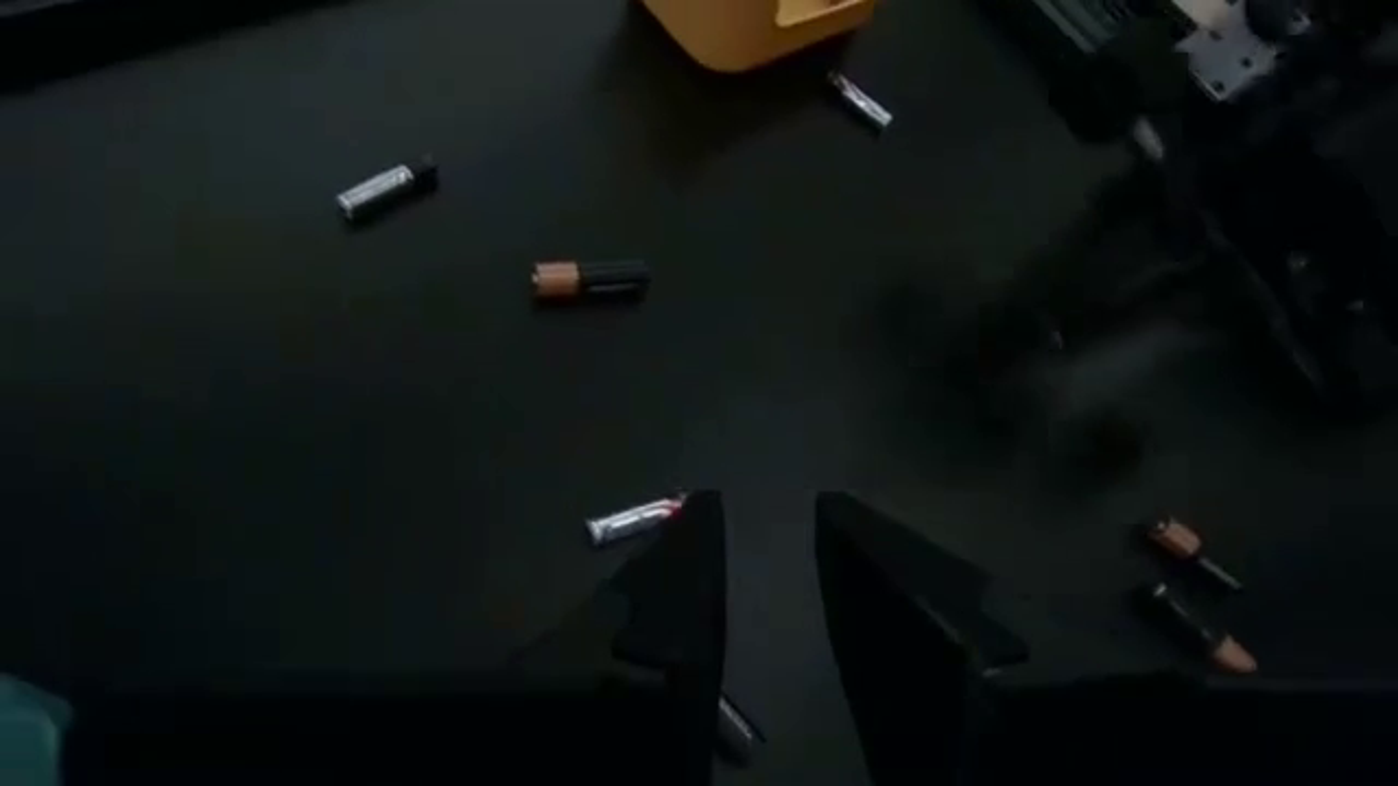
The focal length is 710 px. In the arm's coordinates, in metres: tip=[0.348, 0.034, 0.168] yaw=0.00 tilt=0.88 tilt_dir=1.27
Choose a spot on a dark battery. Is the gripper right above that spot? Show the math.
Dark battery: pixel (396, 186)
Going straight down, the gripper lands at: (581, 659)
Offset right in the picture ≈ -0.094 m
Offset up in the picture ≈ 0.183 m
Picture right, in the arm's axes = (cos(yaw), sin(yaw)) = (cos(0.00), sin(0.00)) = (1.000, 0.000)
Picture up, in the arm's axes = (-sin(yaw), cos(yaw)) = (0.000, 1.000)
Move = offset right × picture right + offset up × picture up = -0.094 × (1.000, 0.000) + 0.183 × (0.000, 1.000) = (-0.094, 0.183) m
Target = tip + move = (0.348, 0.034) + (-0.094, 0.183) = (0.254, 0.217) m
Length of the move = √((-0.094)² + 0.183²) = 0.206 m
Lined up (within 0.02 m)? 0.206 ≥ 0.02, so no
